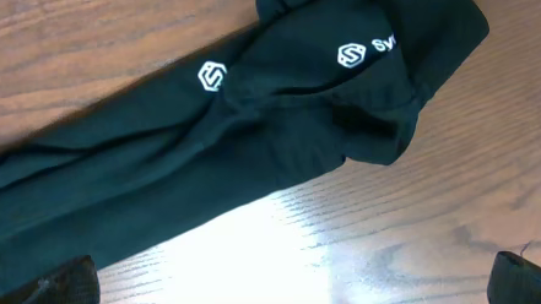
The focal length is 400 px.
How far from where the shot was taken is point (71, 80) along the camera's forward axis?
320mm

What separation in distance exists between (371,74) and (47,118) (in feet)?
0.847

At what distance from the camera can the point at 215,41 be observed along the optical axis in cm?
31.0

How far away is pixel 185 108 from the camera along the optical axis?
31.3cm

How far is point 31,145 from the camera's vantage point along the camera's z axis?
0.325 m

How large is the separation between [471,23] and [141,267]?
335 mm

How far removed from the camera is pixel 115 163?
12.37 inches

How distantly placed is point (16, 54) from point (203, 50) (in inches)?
5.75

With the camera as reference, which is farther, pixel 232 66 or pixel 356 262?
pixel 356 262

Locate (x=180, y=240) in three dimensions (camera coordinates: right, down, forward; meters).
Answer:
(-0.075, 0.075, 0.344)

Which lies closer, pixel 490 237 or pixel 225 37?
pixel 225 37

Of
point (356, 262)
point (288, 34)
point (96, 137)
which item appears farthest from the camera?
point (356, 262)

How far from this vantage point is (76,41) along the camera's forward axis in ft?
1.028

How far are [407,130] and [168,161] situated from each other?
0.190 m

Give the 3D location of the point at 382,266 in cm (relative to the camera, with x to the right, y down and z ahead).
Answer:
(9.7, 9.9, 34.4)

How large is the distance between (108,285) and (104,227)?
6.5cm

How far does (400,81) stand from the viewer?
11.55 inches

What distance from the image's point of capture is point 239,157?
1.026ft

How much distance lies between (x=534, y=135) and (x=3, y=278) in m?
0.450

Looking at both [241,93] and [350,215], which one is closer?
[241,93]

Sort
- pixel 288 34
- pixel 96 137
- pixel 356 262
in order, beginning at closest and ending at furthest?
pixel 288 34
pixel 96 137
pixel 356 262

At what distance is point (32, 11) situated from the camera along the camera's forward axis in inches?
12.20

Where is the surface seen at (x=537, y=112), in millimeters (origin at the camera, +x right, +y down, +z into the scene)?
(219, -33, 313)
